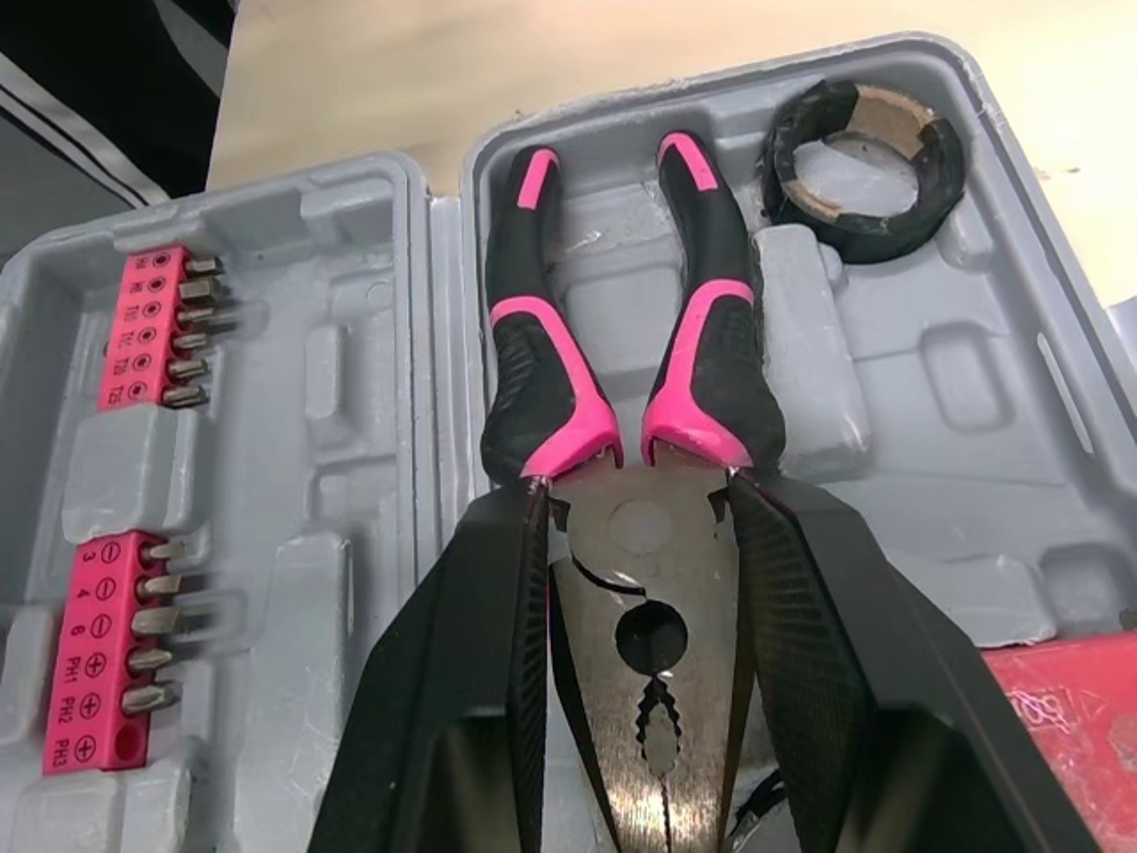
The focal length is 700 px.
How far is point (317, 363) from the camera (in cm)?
16.9
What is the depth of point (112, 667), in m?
0.138
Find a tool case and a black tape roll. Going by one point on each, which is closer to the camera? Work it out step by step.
Tool case: pixel (953, 381), depth ≈ 14.0 cm
Black tape roll: pixel (855, 107), depth ≈ 16.2 cm
Depths: 14.0 < 16.2
Closer to the camera: tool case
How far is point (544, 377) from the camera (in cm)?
11.8
